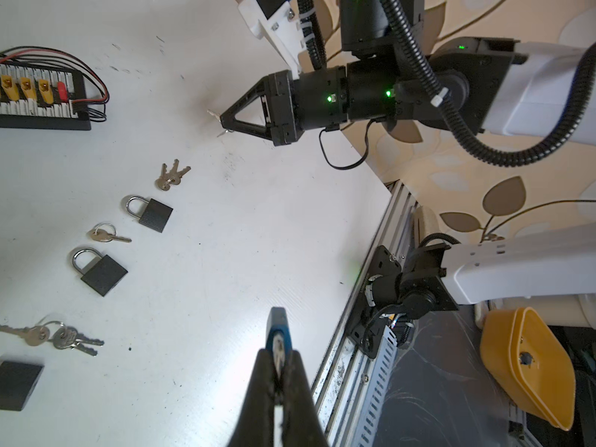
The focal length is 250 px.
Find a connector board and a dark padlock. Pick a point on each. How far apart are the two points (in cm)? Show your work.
Connector board: pixel (6, 90), depth ≈ 25.5 cm
Dark padlock: pixel (105, 273), depth ≈ 26.3 cm
Difference across the image ≈ 20.2 cm
Depth difference = 26.3 - 25.5 = 0.8 cm
Total distance = sqrt(difference across the image^2 + depth difference^2) = sqrt(20.2^2 + 0.8^2) = 20.2 cm
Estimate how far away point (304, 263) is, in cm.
41.2
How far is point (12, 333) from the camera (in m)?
0.223
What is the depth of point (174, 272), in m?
0.307
